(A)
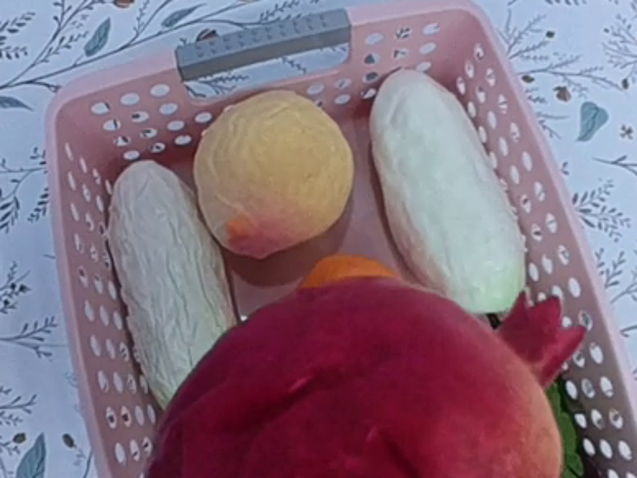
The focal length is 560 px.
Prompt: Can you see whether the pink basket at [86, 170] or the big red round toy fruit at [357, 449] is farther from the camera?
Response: pink basket

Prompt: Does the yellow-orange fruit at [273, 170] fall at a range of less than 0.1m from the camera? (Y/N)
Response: N.

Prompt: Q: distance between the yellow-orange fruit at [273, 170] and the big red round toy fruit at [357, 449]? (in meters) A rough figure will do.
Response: 0.18

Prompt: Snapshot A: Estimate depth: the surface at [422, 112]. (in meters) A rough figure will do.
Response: 0.26

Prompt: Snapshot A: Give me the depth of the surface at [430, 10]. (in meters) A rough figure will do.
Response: 0.25

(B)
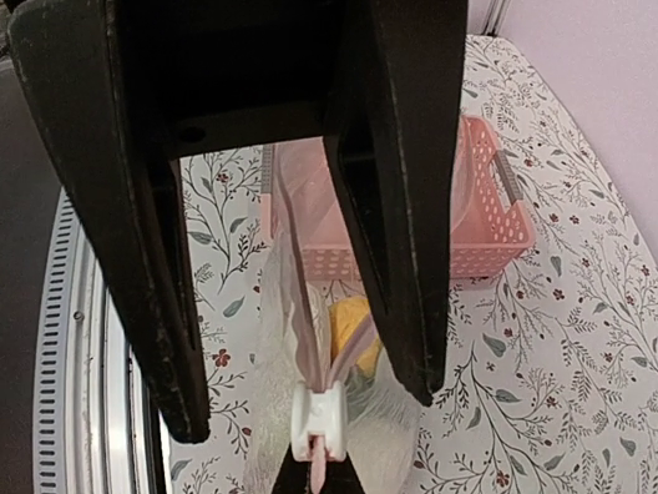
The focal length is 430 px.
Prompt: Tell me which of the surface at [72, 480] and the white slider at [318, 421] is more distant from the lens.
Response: surface at [72, 480]

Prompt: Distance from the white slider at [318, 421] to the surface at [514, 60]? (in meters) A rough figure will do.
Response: 0.92

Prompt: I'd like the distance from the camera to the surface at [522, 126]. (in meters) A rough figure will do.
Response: 0.66

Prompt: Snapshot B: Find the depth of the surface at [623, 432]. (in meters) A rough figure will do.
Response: 0.40

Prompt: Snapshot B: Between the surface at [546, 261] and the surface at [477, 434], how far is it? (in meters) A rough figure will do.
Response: 0.25

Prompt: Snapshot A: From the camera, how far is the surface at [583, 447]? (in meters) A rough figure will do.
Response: 0.23

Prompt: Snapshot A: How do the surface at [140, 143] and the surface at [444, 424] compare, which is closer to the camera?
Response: surface at [444, 424]

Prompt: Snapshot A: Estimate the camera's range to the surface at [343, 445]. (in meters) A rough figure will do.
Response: 0.07

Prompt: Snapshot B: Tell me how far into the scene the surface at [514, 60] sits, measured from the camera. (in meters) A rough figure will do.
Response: 0.79

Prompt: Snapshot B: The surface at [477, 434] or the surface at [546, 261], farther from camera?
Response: surface at [546, 261]

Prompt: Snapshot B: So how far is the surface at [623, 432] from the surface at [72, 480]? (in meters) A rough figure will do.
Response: 0.61

